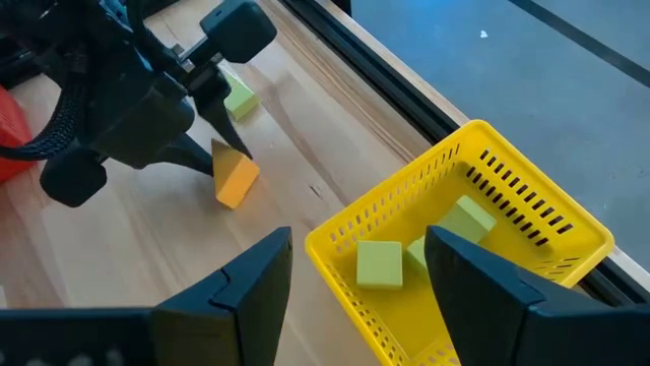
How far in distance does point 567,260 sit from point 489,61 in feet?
4.704

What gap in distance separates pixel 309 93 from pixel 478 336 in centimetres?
29.2

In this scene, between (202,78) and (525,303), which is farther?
(202,78)

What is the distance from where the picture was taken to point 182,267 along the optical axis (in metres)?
0.268

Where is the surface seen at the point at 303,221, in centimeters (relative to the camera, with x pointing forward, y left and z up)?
(27.7, 2.4, -3.1)

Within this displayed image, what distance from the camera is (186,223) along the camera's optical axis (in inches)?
11.18

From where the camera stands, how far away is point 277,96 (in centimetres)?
33.4

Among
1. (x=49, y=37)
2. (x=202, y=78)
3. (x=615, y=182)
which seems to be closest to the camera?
(x=49, y=37)

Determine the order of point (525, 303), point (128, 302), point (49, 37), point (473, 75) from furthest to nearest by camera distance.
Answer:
point (473, 75) > point (128, 302) > point (49, 37) > point (525, 303)

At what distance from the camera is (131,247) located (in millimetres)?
279

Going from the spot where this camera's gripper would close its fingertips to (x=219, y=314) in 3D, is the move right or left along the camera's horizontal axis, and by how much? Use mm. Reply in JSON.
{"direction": "left", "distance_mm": 29}

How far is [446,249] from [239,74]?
321mm

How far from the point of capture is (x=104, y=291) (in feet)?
0.870

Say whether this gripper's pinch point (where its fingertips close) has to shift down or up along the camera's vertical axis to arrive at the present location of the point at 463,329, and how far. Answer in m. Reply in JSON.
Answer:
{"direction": "down", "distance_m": 0.018}

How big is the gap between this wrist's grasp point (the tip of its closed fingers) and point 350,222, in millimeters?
117

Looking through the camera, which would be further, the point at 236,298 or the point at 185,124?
the point at 185,124

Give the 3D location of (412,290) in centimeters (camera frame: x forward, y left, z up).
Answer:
(24.3, -5.9, -7.8)

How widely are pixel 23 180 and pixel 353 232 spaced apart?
0.326 m

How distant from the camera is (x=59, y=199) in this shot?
0.725 feet

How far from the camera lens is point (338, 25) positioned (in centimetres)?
34.6

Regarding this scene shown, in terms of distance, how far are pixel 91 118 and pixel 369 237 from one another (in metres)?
0.196

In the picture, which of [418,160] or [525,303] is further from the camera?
[418,160]

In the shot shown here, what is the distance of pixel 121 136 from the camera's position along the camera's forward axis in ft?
0.599

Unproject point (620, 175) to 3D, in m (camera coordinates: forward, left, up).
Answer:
(1.164, -1.024, 0.031)

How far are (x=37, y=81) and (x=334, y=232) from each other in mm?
397

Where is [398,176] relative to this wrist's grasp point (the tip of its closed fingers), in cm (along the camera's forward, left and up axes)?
(11.4, -3.4, 2.4)

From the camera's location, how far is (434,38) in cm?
148.7
